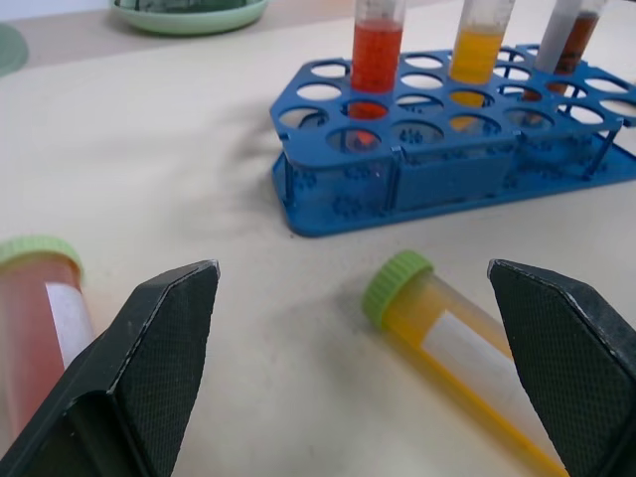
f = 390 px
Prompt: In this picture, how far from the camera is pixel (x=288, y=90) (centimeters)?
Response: approximately 23.5 centimeters

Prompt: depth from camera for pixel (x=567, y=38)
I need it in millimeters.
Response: approximately 251 millimeters

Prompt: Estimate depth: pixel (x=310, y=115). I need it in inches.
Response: approximately 9.2 inches

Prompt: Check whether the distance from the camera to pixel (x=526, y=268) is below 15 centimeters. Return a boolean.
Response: true

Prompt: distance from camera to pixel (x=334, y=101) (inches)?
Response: approximately 8.9 inches

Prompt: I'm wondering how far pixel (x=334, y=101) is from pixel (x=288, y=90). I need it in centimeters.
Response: approximately 3.0 centimeters

